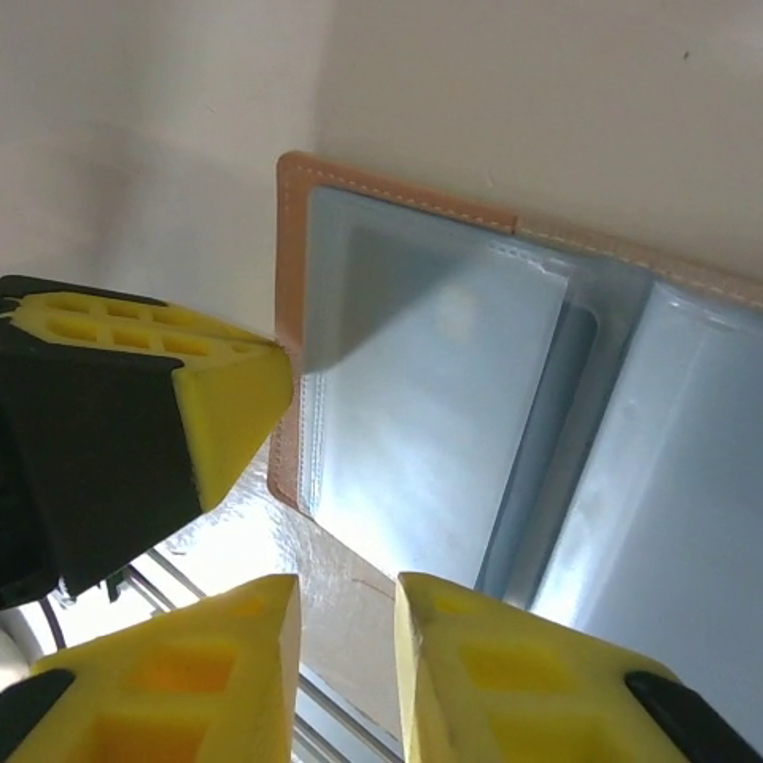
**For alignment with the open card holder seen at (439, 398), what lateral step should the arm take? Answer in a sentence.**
To be in line with the open card holder seen at (439, 398), the fingertips should slide 1.9 cm right.

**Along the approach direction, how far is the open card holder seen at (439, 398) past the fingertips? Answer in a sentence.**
For the fingertips to be even with the open card holder seen at (439, 398), the arm must advance 4.8 cm.

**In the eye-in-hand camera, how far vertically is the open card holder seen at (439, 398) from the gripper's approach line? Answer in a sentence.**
In the gripper frame, the vertical correction needed to align with the open card holder seen at (439, 398) is 1.0 cm up.

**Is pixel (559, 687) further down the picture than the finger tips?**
Yes.

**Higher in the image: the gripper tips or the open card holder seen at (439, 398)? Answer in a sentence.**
The open card holder seen at (439, 398) is higher in the image.

